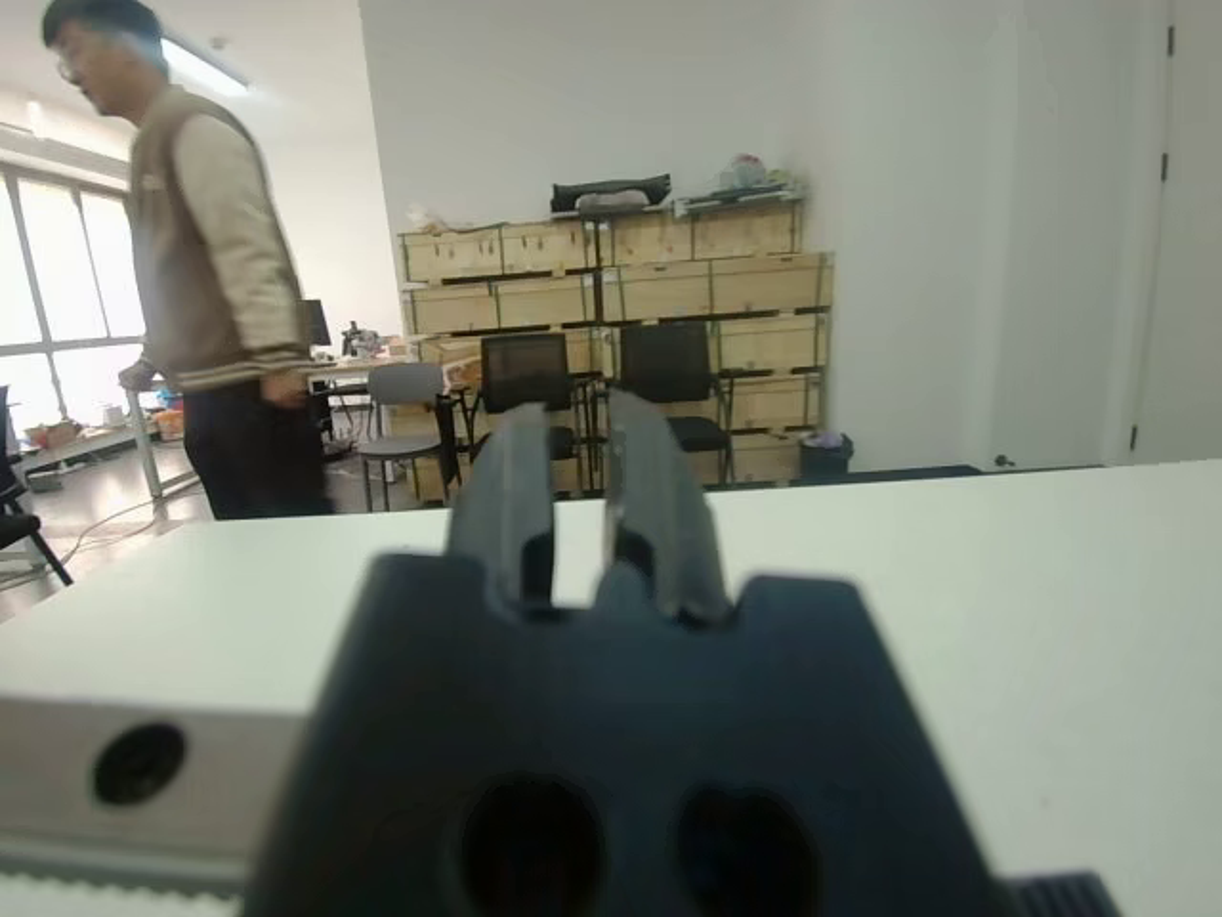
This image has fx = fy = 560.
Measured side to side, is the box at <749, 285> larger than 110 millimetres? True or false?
true
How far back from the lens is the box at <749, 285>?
272.1 centimetres
